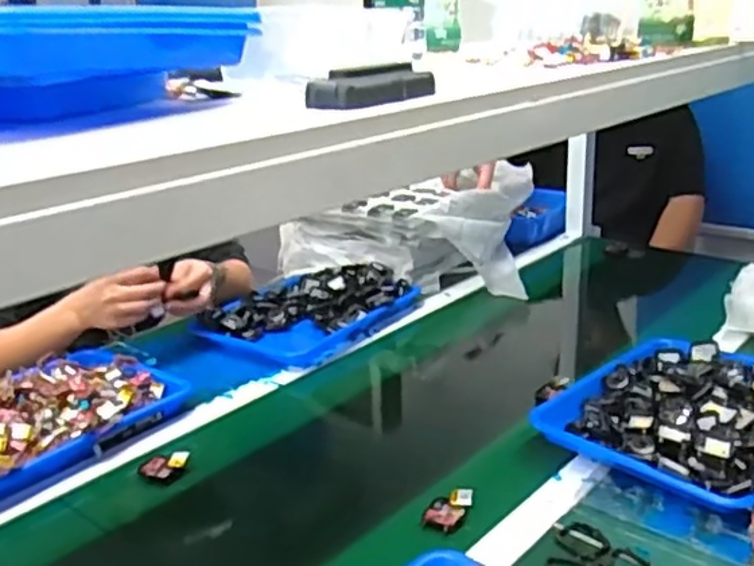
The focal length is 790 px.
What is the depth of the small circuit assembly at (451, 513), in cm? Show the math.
Endpoints: (422, 525), (473, 489)
Actual span ≈ 6.2 cm
Span in pixels = √((473 − 422)² + (525 − 489)²) = 62 px
Depth = focal length × actual span / span in pixels = 790 × 6.2 / 62 = 79.0 cm
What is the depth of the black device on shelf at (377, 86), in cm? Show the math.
Endpoints: (304, 94), (434, 80)
Actual span ≈ 9.7 cm
Span in pixels = √((434 − 304)² + (94 − 80)²) = 131 px
Depth = focal length × actual span / span in pixels = 790 × 9.7 / 131 = 58.5 cm
